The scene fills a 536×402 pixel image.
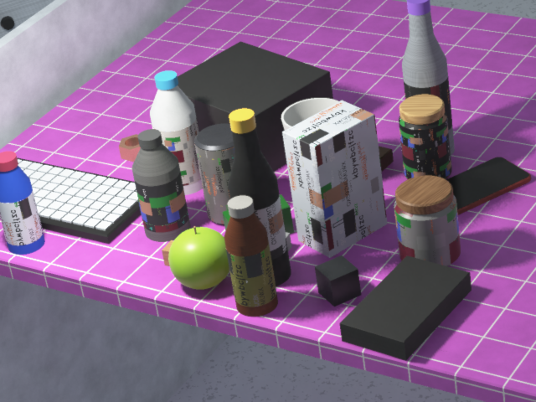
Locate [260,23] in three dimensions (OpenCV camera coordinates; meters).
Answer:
(-0.013, -0.289, 2.741)

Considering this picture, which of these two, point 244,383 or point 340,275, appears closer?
point 340,275

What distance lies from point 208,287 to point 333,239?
17.0 centimetres

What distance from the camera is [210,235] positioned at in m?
2.084

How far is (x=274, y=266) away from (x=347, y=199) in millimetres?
128

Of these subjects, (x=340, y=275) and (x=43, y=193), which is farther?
(x=43, y=193)

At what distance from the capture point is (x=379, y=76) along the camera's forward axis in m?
2.529

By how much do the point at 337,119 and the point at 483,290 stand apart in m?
0.280

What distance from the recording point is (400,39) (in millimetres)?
2623

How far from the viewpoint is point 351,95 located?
249.2 centimetres

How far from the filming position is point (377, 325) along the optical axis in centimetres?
195.2

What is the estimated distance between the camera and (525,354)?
1914mm

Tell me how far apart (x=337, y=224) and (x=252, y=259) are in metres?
0.163

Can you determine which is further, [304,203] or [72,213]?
[72,213]

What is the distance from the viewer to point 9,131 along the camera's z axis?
2542 mm

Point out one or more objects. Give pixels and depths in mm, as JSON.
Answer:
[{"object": "box", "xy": [335, 177], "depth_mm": 2089}, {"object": "keyboard", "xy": [81, 201], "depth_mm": 2306}]

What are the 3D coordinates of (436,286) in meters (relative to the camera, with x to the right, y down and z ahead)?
(0.200, 0.101, 2.003)

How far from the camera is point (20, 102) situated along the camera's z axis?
8.372 feet
